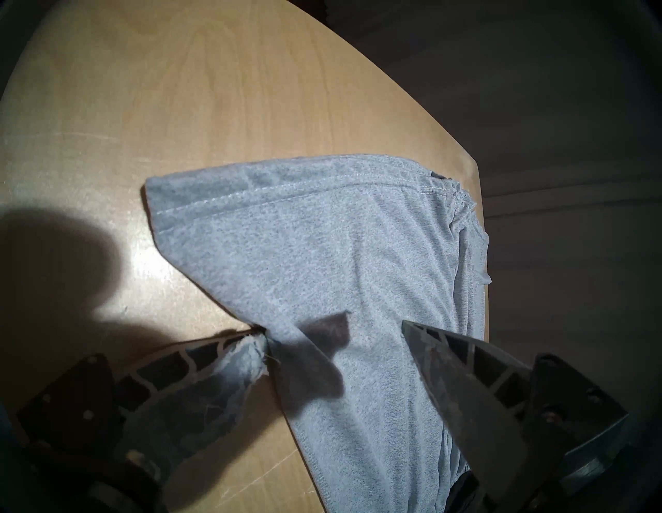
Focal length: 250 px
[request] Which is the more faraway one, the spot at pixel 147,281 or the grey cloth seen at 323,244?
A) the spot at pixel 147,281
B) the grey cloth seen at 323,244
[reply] B)
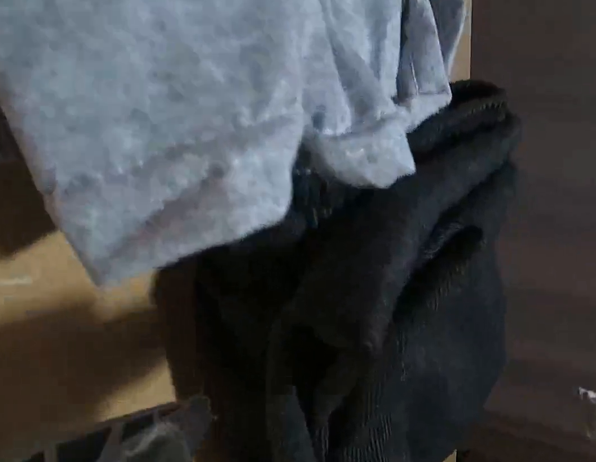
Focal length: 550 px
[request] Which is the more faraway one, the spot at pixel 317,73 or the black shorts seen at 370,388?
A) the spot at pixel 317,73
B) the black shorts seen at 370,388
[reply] B)
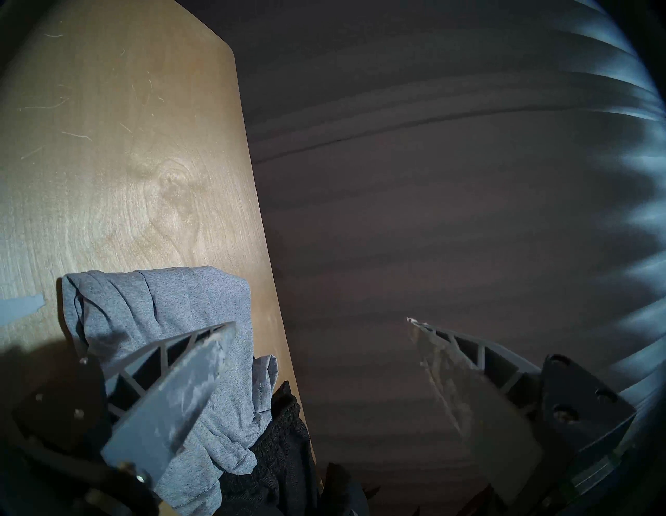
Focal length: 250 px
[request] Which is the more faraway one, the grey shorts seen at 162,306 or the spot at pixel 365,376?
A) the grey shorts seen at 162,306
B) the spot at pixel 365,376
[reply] B)
